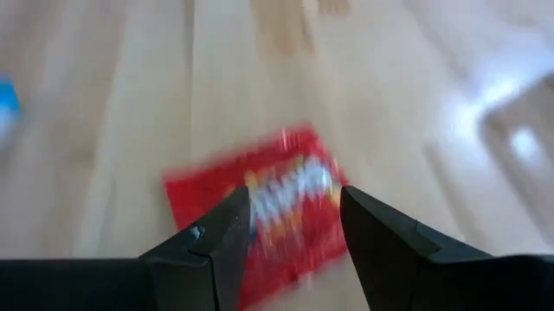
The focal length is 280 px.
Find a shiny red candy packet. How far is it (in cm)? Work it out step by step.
Pixel: (287, 169)
Edges: (235, 154), (301, 276)
Span in pixels = √((301 − 235)² + (276 − 154)²) = 139 px
True span ≈ 6.7 cm
Distance from the camera = focal length × true span / span in pixels = 280 × 6.7 / 139 = 13.5 cm
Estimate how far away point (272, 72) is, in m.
0.18
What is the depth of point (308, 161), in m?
0.15
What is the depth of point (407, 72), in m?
0.20
